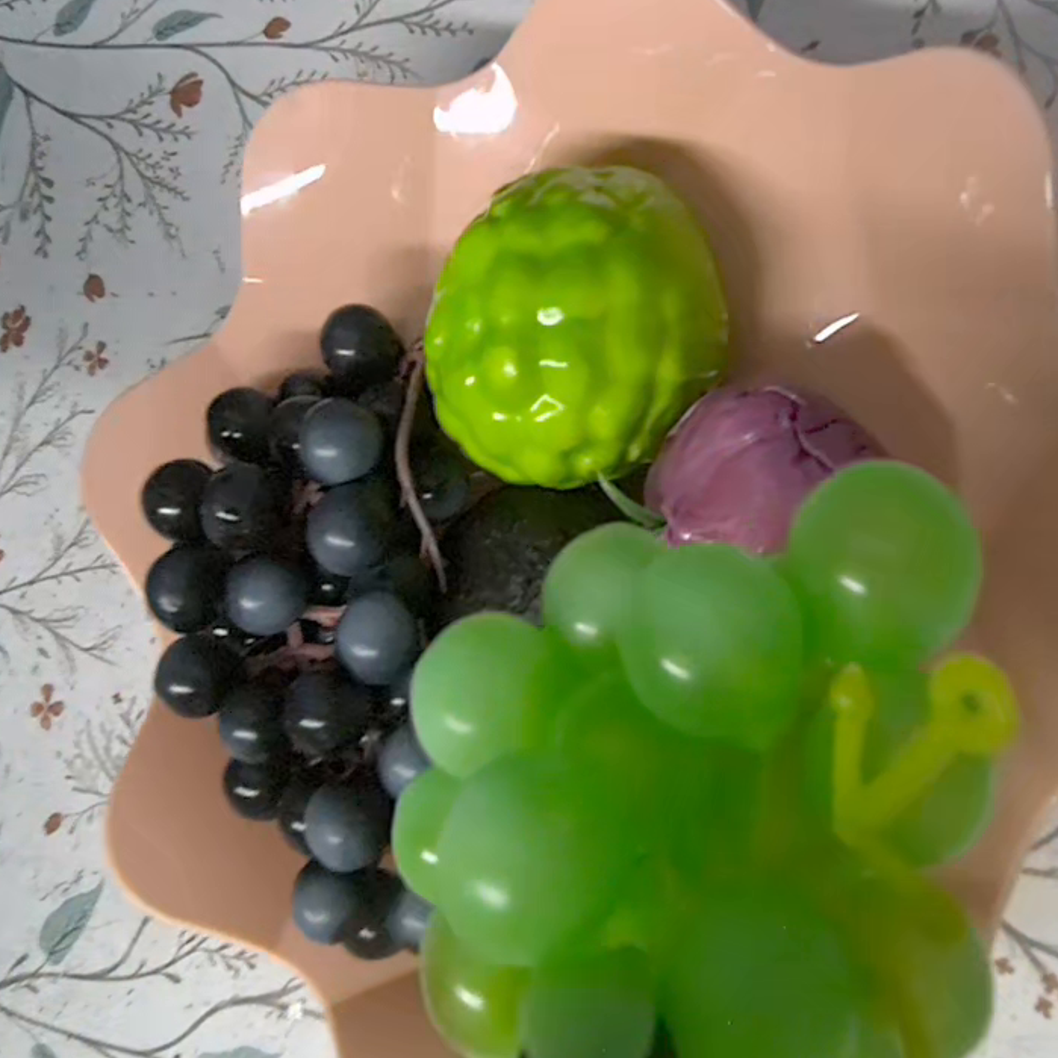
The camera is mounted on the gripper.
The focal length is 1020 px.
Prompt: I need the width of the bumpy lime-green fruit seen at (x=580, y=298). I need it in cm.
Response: approximately 6.7 centimeters

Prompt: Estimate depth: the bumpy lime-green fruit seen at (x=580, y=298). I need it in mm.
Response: approximately 215 millimeters

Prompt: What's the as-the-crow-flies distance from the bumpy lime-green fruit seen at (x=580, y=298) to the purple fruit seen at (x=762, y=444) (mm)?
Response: approximately 48 millimeters

